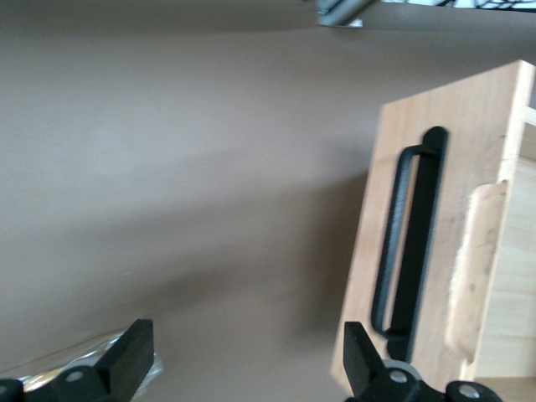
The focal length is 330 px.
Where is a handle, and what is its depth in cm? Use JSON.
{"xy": [399, 335], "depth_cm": 23.2}
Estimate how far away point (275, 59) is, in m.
0.487
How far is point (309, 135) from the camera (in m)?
0.520
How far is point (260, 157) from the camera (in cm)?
49.4
